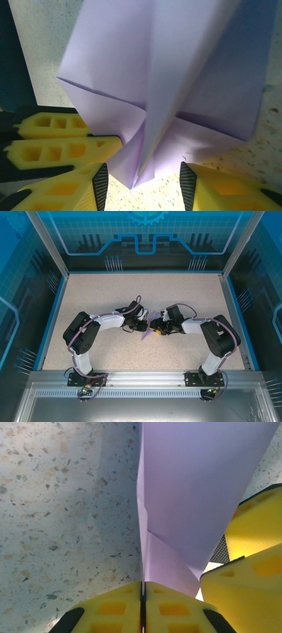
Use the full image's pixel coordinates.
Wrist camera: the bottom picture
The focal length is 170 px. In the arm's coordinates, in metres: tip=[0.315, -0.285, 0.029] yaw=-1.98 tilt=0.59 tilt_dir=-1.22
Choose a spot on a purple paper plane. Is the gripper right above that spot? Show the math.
Purple paper plane: at (194, 488)
Where the gripper would land: (131, 578)
Gap right in the picture ≈ 0.048 m
Gap up in the picture ≈ 0.059 m
Picture right, in the arm's axes = (cos(yaw), sin(yaw)) = (cos(-1.98), sin(-1.98)) = (-0.398, -0.917)
Picture up, in the arm's axes = (-sin(yaw), cos(yaw)) = (0.917, -0.398)
Move = gap right · picture right + gap up · picture up = 0.048 · (-0.398, -0.917) + 0.059 · (0.917, -0.398) = (0.035, -0.067) m
Goal = tip + move = (0.315, -0.285) + (0.035, -0.067) = (0.350, -0.352) m
Length of the move = √(0.035² + (-0.067)²) = 0.076 m
Lined up (within 0.02 m)? 0.076 ≥ 0.02, so no
